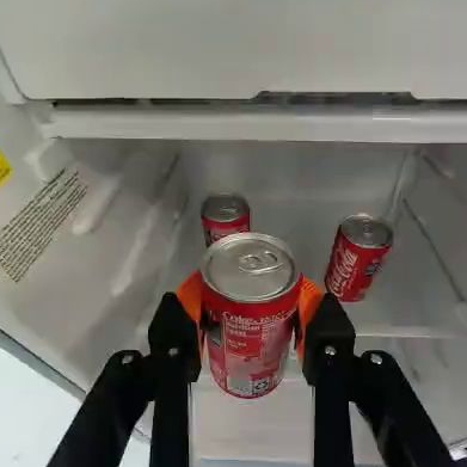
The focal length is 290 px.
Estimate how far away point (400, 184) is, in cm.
48.9
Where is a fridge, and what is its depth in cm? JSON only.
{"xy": [425, 86], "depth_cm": 14.4}
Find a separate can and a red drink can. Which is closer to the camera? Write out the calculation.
Separate can: at (362, 245), depth ≈ 29.0 cm
Red drink can: at (223, 212), depth ≈ 33.2 cm
Comparison: 29.0 < 33.2
Closer: separate can
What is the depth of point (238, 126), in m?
0.17
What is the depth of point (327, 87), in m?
0.15
